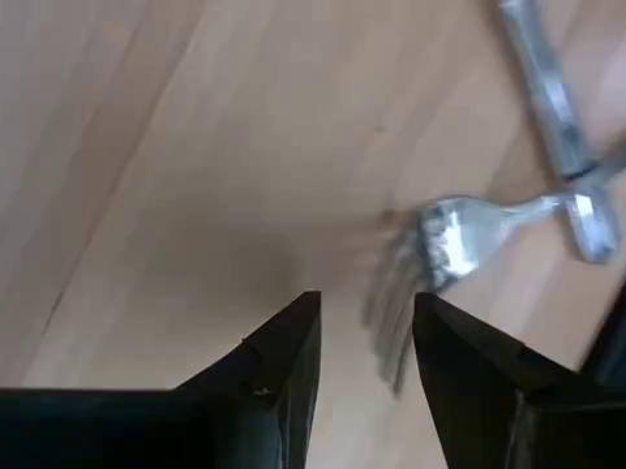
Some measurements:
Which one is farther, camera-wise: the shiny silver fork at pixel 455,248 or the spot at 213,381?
That's the shiny silver fork at pixel 455,248.
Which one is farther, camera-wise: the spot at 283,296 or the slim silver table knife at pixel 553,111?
That's the slim silver table knife at pixel 553,111.
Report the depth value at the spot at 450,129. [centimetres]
I'd say 12.3 centimetres.
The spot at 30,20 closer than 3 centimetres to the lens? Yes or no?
No.
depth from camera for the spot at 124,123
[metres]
Somewhere near 0.088 metres.
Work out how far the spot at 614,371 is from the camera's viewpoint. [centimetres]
Depth: 17.4 centimetres.
